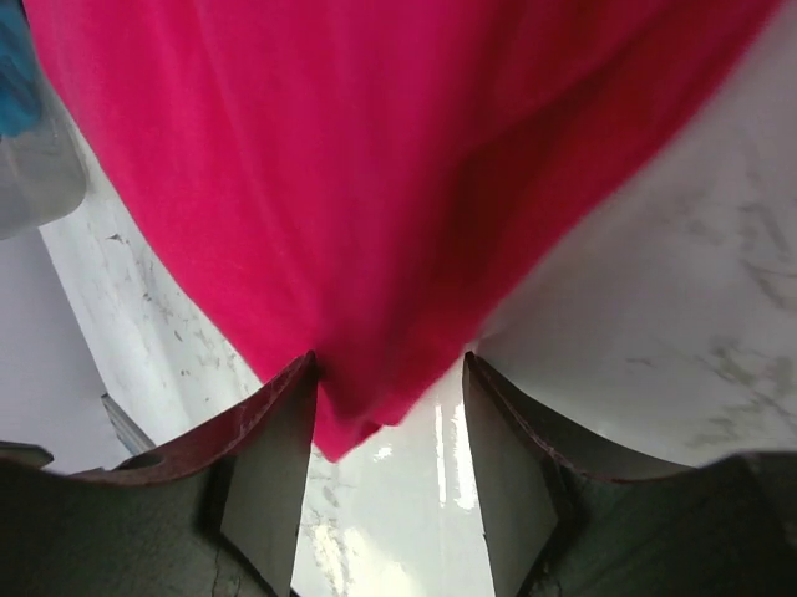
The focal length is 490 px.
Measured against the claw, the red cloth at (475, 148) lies right.
